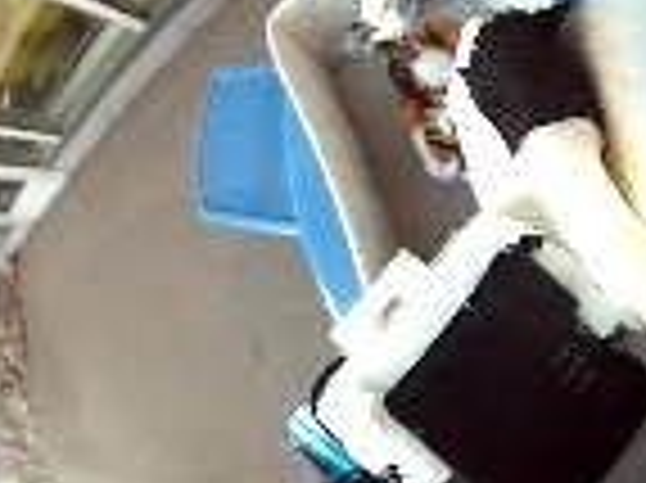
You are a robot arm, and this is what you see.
Input: What depth does the camera see the spot at column 327, row 232 at?
a: 0.47 m
b: 0.30 m
c: 0.74 m
d: 1.16 m
Output: a: 0.47 m
Input: What depth does the camera see the spot at column 29, row 462 at?
a: 1.55 m
b: 0.76 m
c: 3.17 m
Output: c: 3.17 m
Input: What depth does the camera see the spot at column 15, row 142 at?
a: 0.98 m
b: 1.72 m
c: 3.00 m
Output: b: 1.72 m
Input: What depth does the camera see the spot at column 56, row 422 at?
a: 1.20 m
b: 2.60 m
Output: b: 2.60 m
Input: What depth does the camera see the spot at column 110, row 200 at?
a: 0.73 m
b: 1.18 m
c: 0.45 m
d: 1.90 m
Output: d: 1.90 m
Input: What depth does the camera see the spot at column 106, row 385 at?
a: 3.33 m
b: 2.05 m
Output: b: 2.05 m
Input: What's the distance to the spot at column 228, row 295 from the camera position?
a: 1.52 m
b: 0.81 m
c: 2.86 m
Output: a: 1.52 m
